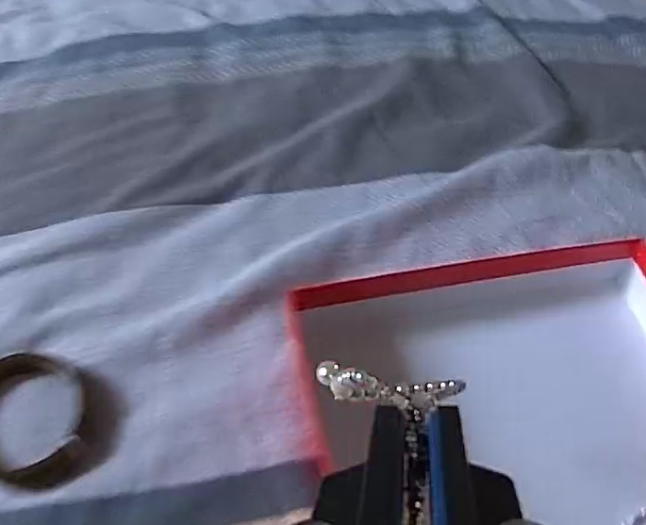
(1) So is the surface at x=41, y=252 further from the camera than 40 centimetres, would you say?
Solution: nope
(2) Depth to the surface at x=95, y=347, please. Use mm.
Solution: That's 285 millimetres.
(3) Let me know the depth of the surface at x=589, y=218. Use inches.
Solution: I'd estimate 14.1 inches.
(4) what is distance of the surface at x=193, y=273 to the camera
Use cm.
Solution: 32.1 centimetres.
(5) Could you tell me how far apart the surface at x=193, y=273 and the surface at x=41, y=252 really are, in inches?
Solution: ~4.0 inches
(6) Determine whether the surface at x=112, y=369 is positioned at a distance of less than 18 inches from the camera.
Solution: yep
